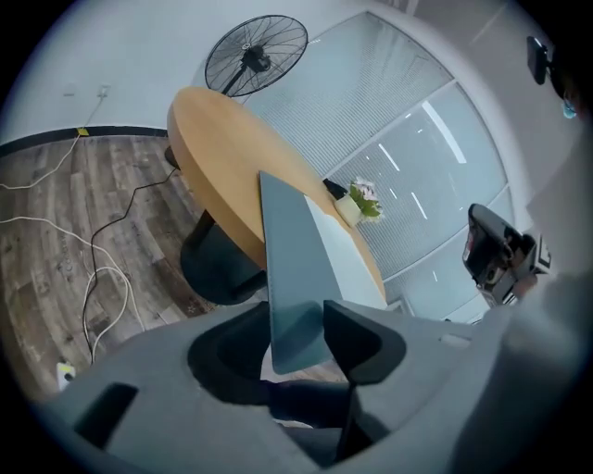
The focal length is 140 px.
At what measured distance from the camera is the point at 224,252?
719 millimetres

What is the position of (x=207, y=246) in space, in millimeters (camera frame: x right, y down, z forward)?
(-475, 73, 671)

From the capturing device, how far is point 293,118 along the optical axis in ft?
3.110

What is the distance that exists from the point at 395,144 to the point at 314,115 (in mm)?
659

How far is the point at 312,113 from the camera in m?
0.899

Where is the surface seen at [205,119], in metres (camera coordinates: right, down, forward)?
(-0.131, -0.163, 0.147)

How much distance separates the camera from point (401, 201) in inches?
36.90

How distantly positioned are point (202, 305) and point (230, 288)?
15.4 cm

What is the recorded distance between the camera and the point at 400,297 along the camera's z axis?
1.173 m

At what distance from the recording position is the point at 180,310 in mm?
450

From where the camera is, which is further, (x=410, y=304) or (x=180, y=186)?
(x=410, y=304)

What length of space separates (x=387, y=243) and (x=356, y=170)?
0.666m

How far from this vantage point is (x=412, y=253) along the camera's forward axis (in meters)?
1.026

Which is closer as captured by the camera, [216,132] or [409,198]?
[216,132]

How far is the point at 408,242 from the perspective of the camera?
1.014 meters

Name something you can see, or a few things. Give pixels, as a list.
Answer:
- cover (287, 249)

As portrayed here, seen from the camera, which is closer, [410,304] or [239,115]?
[239,115]

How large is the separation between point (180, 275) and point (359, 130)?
144.0cm
